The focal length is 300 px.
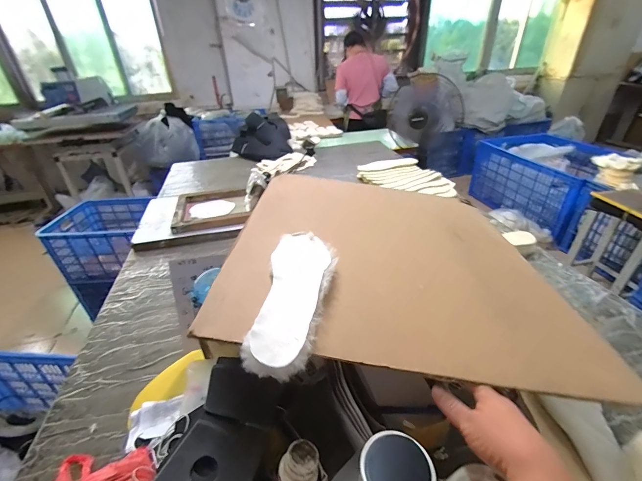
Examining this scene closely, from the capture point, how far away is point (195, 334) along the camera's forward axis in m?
0.338

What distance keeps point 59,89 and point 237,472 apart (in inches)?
108.32

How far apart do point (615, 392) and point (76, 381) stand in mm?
862

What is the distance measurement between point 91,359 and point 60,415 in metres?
0.120

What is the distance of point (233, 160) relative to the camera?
1.722 metres

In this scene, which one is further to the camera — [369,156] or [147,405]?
[369,156]

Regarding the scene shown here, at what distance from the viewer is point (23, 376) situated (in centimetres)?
90.8

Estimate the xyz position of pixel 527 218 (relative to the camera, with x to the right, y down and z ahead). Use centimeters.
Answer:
(156.4, -16.9, 231.2)

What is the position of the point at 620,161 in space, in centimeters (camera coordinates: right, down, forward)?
(168.9, -44.8, 171.8)

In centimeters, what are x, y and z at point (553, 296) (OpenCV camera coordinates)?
(38.6, 9.4, 50.6)

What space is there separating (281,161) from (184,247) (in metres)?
0.798

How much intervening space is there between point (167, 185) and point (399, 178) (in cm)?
105.6

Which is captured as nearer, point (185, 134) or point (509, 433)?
point (509, 433)

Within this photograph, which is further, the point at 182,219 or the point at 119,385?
the point at 182,219

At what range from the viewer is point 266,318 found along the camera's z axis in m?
0.347

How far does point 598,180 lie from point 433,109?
1.113 metres

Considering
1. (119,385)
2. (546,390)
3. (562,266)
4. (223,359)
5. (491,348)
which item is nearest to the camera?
(546,390)

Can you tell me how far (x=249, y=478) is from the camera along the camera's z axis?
39.3 centimetres

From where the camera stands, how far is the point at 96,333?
0.699m

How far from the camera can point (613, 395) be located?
1.140ft

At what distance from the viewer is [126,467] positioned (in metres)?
0.428

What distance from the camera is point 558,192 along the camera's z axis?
205.1cm

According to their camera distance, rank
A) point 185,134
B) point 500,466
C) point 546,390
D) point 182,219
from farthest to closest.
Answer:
point 185,134 → point 182,219 → point 546,390 → point 500,466
